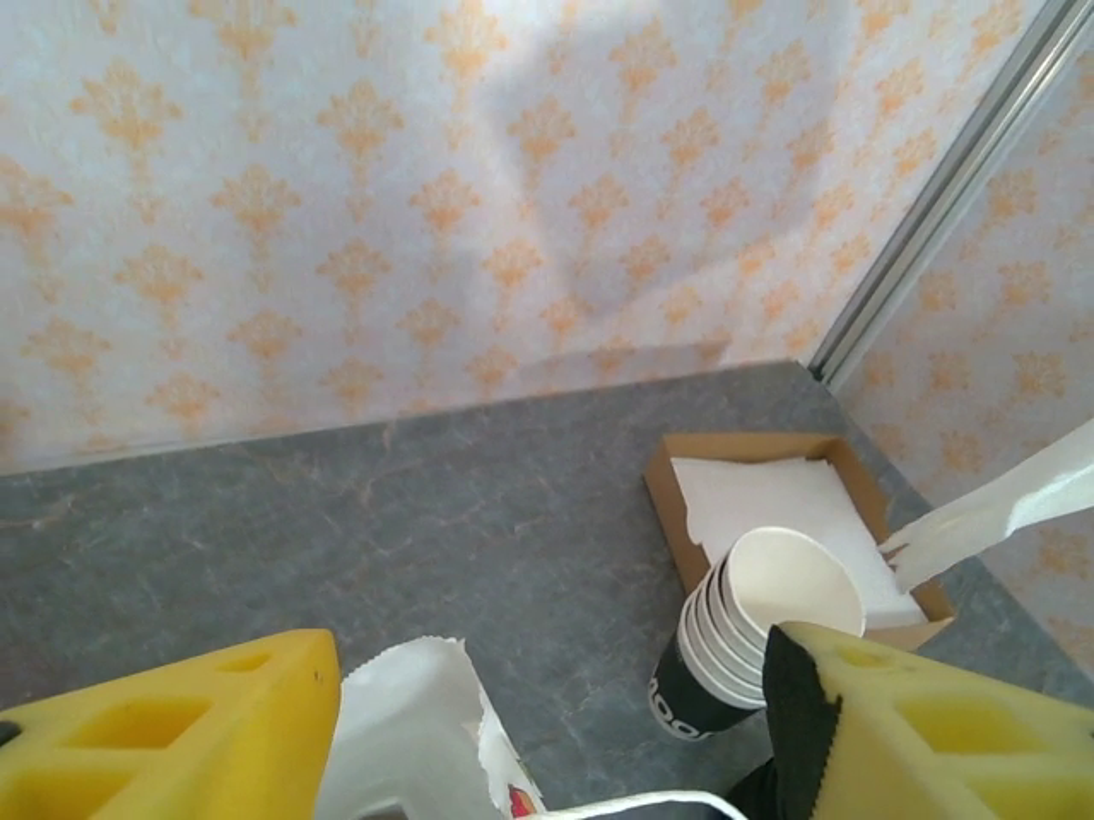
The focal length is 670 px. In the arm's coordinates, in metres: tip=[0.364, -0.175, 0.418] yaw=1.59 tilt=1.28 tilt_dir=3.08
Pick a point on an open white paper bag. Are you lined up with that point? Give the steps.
Open white paper bag: pixel (400, 716)
Where the gripper would land, going straight down: below the picture
Gap right in the picture ~ -0.012 m
Gap up in the picture ~ 0.055 m
Picture right, in the arm's axes = (cos(yaw), sin(yaw)) = (cos(1.59), sin(1.59)) = (-0.019, 1.000)
Picture up, in the arm's axes = (-sin(yaw), cos(yaw)) = (-1.000, -0.019)
Move = gap right * picture right + gap up * picture up = -0.012 * (-0.019, 1.000) + 0.055 * (-1.000, -0.019) = (-0.055, -0.013) m
Target = tip + move = (0.364, -0.175) + (-0.055, -0.013) = (0.309, -0.188) m
Distance to move = sqrt((-0.055)**2 + (-0.013)**2) = 0.057 m
Lined up (within 0.02 m)? 0.057 >= 0.02, so no
